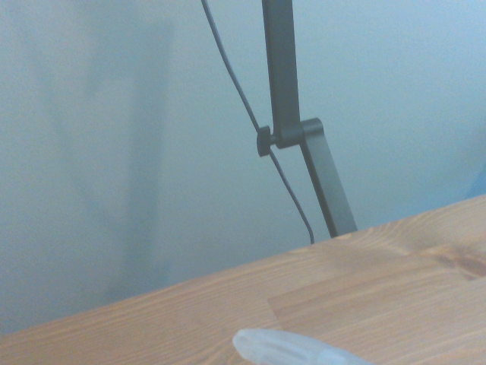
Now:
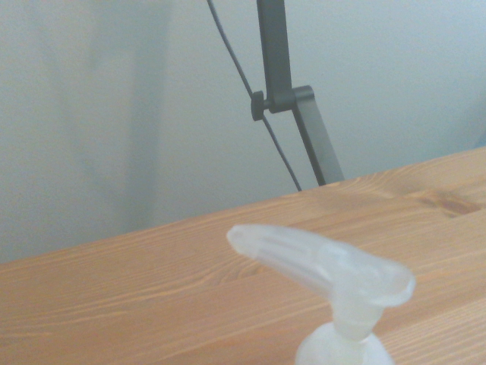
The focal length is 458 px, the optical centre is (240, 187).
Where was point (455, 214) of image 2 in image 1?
[474, 276]
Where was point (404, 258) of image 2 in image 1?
[422, 333]
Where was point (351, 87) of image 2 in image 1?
[359, 103]
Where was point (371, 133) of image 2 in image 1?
[379, 149]
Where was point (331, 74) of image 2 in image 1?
[338, 91]
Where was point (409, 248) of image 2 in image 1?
[427, 319]
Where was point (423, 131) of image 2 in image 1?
[432, 145]
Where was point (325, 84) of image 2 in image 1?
[331, 101]
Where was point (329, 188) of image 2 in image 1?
[341, 241]
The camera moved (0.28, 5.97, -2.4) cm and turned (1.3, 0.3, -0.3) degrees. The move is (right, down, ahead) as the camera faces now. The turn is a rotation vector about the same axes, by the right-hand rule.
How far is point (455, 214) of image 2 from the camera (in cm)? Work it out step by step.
Same point in image 1: (474, 276)
Lens distortion: small
Without the rotation = (474, 276) rotated by (-1.3, -0.3, 0.3) degrees = (472, 288)
Shift in y = 288 − 214 = 74 px
Pixels from centre = 288 − 187 = 101 px
Depth = (focal length × move down − pixels from centre × move ahead) / shift = (458 × 5.97 − 101 × (-2.4)) / 74 = (2734.26 − (-242.4)) / 74 = 2976.66 / 74 = 40.2 cm
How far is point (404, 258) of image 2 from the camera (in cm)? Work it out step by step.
Same point in image 1: (422, 333)
Lens distortion: small
Without the rotation = (422, 333) rotated by (-1.3, -0.3, 0.3) degrees = (420, 345)
Shift in y = 345 − 258 = 87 px
Pixels from centre = 345 − 187 = 158 px
Depth = (focal length × move down − pixels from centre × move ahead) / shift = (458 × 5.97 − 158 × (-2.4)) / 87 = (2734.26 − (-379.2)) / 87 = 3113.46 / 87 = 35.8 cm
